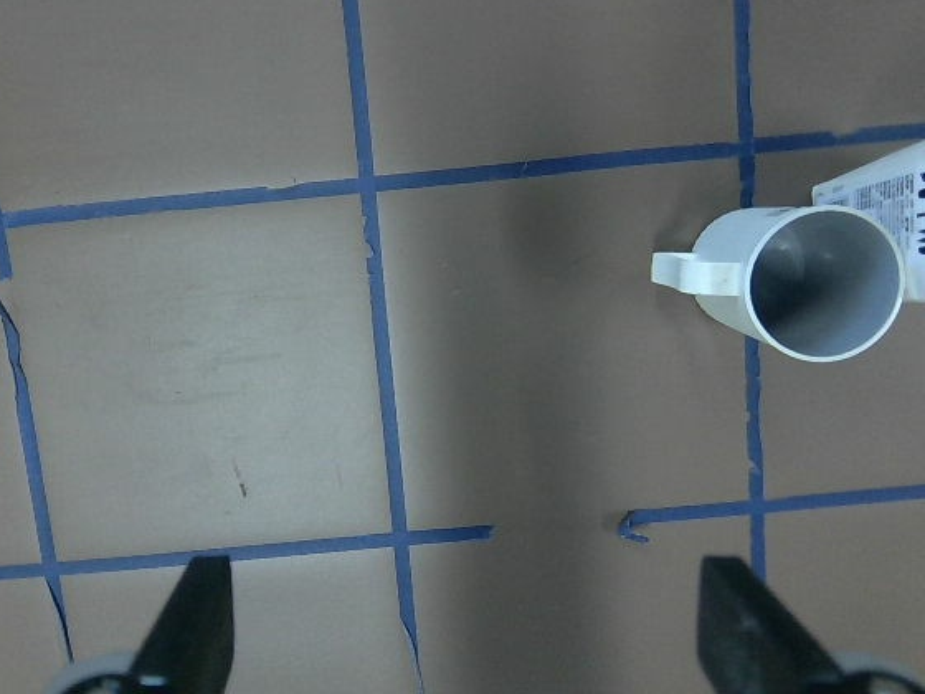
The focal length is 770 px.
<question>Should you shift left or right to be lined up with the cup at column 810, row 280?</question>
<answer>right</answer>
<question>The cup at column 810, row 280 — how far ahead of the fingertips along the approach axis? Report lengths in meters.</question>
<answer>0.327 meters</answer>
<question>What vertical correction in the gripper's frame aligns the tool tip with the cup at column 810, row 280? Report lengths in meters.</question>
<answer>up by 0.034 meters</answer>
